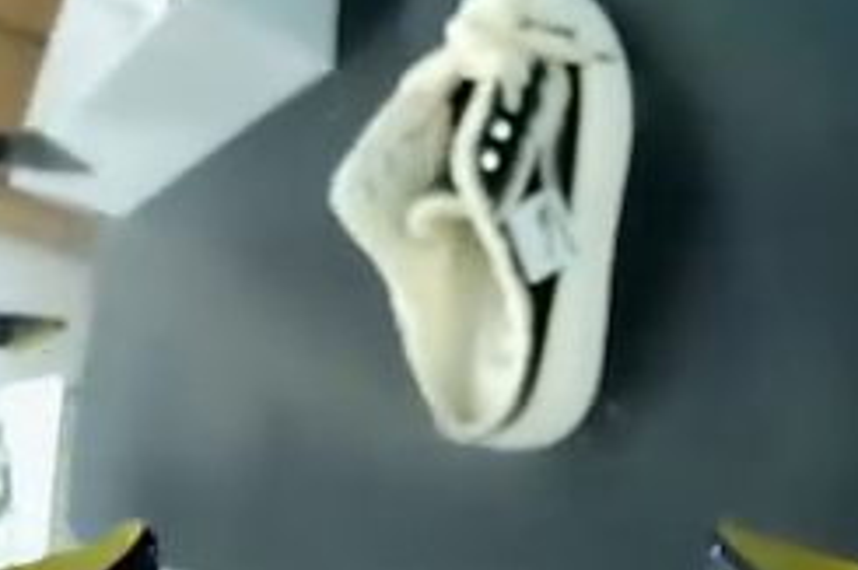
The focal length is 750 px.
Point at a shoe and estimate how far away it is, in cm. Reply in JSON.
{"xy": [478, 190], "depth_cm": 30.3}
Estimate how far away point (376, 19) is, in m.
0.556
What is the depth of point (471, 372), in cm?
34.3
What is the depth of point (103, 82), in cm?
56.1
